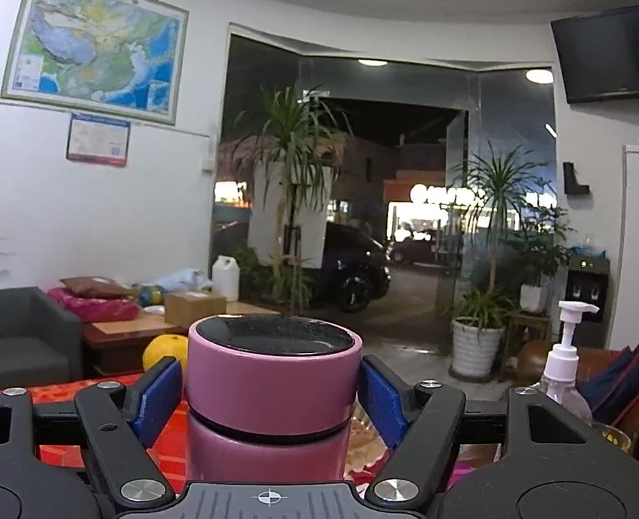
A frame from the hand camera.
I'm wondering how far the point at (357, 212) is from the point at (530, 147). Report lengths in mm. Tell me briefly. The point at (357, 212) lies at a distance from the point at (530, 147) of about 1745 mm.
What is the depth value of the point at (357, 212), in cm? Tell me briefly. Measured from the camera, the point at (357, 212) is 402.1 cm away.
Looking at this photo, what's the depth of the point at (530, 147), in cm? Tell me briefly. From the viewpoint of this photo, the point at (530, 147) is 330.2 cm away.
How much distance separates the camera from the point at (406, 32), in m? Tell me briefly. The distance between the lens and the point at (406, 32) is 3.847 m.
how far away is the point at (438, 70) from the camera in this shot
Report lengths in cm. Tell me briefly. The point at (438, 70) appears at a camera distance of 383.2 cm.
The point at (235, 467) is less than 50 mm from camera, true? no
